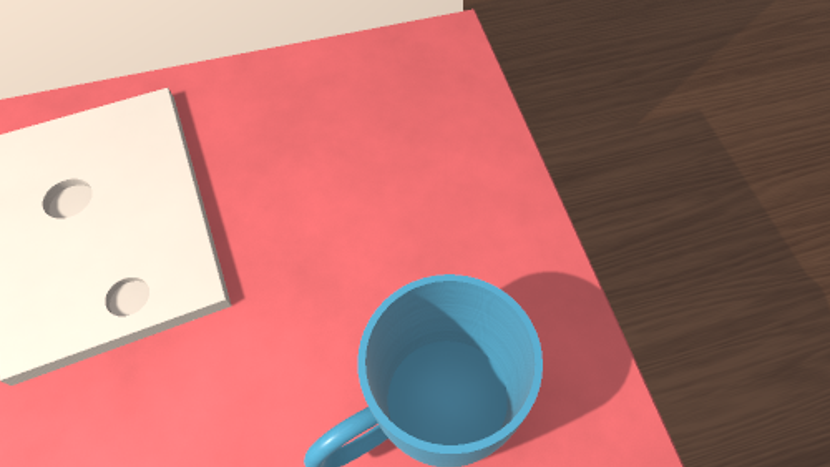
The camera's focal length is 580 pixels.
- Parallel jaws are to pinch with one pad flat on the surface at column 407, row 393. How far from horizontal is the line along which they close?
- 90 deg
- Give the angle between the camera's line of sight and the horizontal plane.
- 60 deg
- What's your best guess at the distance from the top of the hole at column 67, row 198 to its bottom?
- 0.8 centimetres
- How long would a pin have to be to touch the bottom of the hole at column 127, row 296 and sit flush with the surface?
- 0.6 centimetres
